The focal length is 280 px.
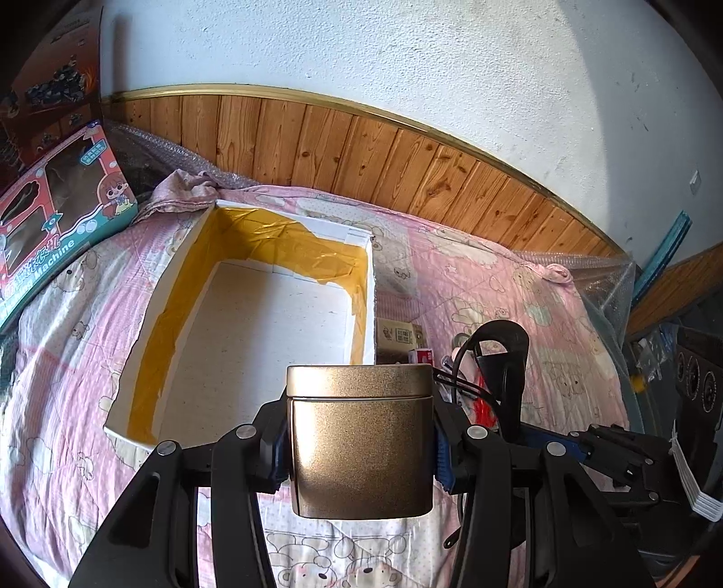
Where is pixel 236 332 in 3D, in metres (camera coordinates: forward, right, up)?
(0.347, -0.168, -0.034)

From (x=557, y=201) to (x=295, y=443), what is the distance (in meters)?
0.782

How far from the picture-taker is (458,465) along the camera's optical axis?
67 millimetres

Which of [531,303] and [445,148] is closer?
[445,148]

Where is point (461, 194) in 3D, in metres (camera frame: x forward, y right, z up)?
(0.574, 0.230, 0.258)

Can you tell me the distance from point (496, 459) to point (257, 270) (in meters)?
0.416

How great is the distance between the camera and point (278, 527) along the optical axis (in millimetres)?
221

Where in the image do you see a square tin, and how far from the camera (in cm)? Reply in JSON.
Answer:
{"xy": [360, 441], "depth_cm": 7.5}

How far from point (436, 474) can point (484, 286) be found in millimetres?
570

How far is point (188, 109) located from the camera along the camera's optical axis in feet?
1.250

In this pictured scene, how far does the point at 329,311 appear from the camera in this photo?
1.360 ft

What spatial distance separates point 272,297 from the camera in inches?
15.64

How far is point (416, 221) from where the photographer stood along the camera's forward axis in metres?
0.619

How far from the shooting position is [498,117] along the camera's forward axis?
42.1 cm

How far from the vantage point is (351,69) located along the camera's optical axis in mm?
367

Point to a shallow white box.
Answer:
[368,290]

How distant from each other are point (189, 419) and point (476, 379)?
401 mm

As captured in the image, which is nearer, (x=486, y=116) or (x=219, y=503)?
(x=219, y=503)

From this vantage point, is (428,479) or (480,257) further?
(480,257)
